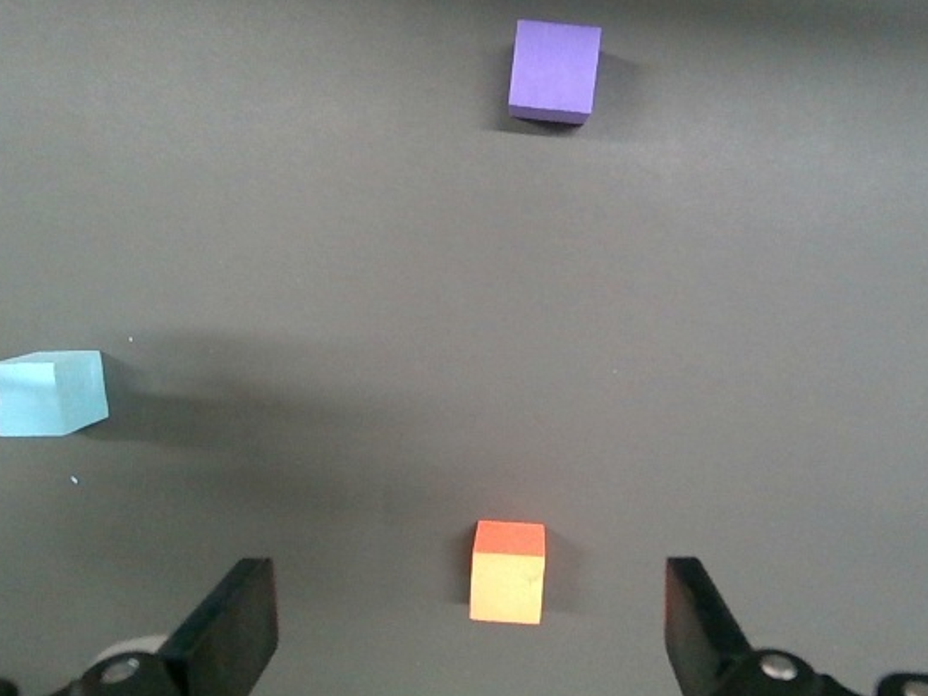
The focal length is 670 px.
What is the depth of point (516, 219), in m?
0.557
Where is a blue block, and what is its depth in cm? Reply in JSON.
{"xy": [48, 392], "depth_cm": 54.3}
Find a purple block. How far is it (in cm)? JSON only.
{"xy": [555, 71], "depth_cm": 48.1}
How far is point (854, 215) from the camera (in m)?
0.545
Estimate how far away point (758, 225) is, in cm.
55.0
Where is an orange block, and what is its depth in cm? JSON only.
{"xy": [509, 571], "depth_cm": 55.4}
